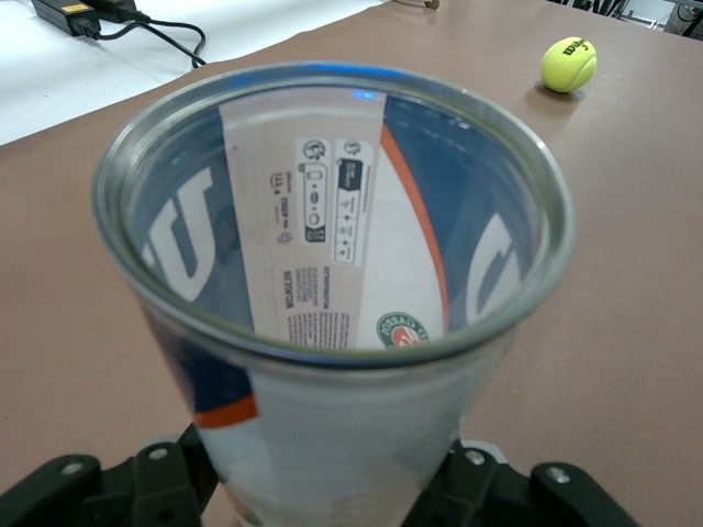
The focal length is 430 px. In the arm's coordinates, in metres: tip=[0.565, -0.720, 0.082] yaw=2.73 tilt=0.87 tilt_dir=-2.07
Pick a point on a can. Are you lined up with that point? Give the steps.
Can: pixel (330, 276)
Going straight down, the gripper lands at: (322, 495)
Error right in the image ≈ -0.002 m
Error up in the image ≈ 0.031 m
Image right, in the arm's axes = (cos(yaw), sin(yaw)) = (cos(2.73), sin(2.73)) = (-0.916, 0.400)
Image up, in the arm's axes = (-sin(yaw), cos(yaw)) = (-0.400, -0.916)
Move = error right × image right + error up × image up = -0.002 × (-0.916, 0.400) + 0.031 × (-0.400, -0.916) = (-0.011, -0.029) m
Goal = tip + move = (0.565, -0.720) + (-0.011, -0.029) = (0.554, -0.749) m
Distance to move = √((-0.011)² + (-0.029)²) = 0.031 m
Lined up (within 0.02 m)? 0.031 ≥ 0.02, so no
